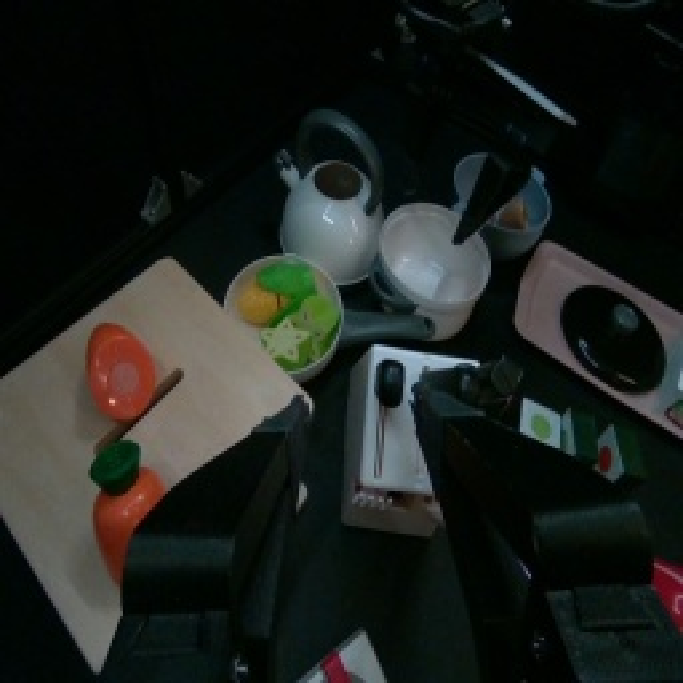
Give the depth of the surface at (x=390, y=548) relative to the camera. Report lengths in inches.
~13.8 inches.
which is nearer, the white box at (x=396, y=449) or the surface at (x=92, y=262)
The white box at (x=396, y=449).
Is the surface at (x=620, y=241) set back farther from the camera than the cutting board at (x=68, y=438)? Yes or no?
Yes.
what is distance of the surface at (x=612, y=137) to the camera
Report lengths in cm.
~63.0 centimeters.
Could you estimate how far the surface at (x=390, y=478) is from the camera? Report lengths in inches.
~10.0 inches.
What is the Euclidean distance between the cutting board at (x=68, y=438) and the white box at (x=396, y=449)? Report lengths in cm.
~19.3 centimeters.
